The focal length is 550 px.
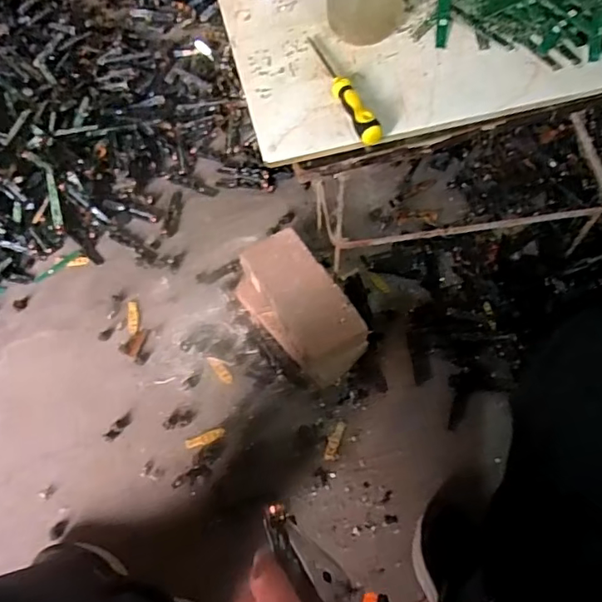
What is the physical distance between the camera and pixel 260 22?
0.571 metres

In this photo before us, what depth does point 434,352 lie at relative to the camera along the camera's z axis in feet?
2.801

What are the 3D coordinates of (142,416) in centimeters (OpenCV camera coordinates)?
(-23.9, 17.5, 82.9)

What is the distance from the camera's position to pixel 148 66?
3.568 feet

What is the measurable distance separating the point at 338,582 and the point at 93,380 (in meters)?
0.612

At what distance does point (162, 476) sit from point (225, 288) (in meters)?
0.306

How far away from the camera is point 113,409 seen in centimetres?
83.2

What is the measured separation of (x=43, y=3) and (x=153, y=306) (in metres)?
0.745

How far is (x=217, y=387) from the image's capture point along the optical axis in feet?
2.765

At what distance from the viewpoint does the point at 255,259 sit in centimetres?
83.3

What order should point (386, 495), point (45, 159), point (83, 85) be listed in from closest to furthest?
point (386, 495) < point (45, 159) < point (83, 85)

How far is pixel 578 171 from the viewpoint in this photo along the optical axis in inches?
35.96

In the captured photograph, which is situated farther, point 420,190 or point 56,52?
point 56,52

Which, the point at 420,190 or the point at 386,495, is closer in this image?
the point at 386,495

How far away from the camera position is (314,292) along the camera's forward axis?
0.808 meters

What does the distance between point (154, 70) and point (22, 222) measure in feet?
1.305

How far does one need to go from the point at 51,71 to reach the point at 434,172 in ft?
2.507

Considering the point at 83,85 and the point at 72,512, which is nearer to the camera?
the point at 72,512

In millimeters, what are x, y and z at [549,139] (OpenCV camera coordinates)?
(443, -289, 979)

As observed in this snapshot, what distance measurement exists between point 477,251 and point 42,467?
29.39 inches

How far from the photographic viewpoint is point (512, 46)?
0.542m

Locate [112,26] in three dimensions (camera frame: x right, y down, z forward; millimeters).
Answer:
(-392, -572, 1140)

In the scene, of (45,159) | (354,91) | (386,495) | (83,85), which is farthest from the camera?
(83,85)
